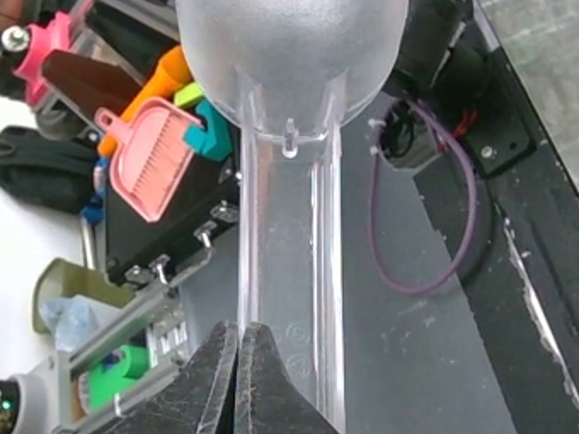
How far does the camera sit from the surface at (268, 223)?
It's about 15.3 cm away.

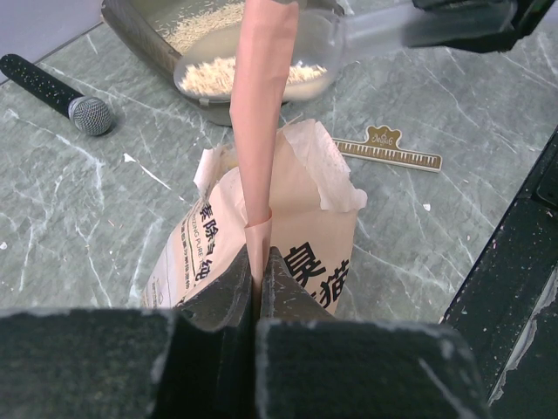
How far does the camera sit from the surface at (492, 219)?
It's about 38.4 cm away.

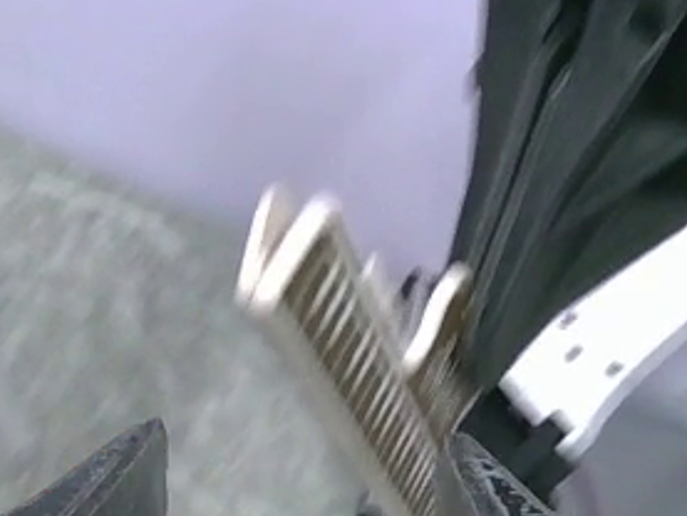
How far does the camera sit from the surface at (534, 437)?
It's about 49.6 cm away.

